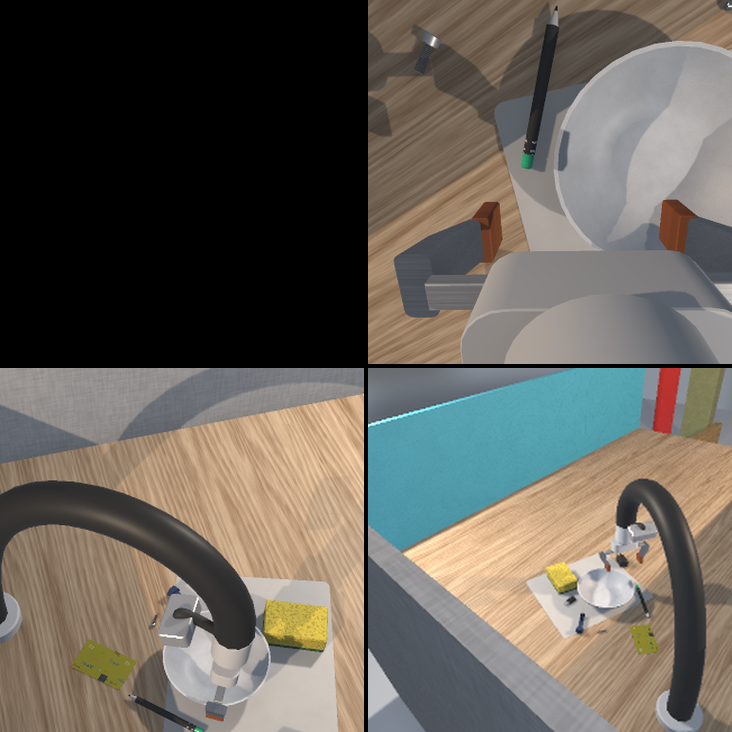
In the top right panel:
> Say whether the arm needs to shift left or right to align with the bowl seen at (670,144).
right
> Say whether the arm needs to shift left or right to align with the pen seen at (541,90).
left
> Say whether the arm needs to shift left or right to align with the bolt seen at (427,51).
left
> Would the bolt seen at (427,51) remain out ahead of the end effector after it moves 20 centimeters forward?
nope
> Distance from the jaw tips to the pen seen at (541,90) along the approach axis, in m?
0.079 meters
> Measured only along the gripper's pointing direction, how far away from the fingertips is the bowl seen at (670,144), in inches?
3.2 inches
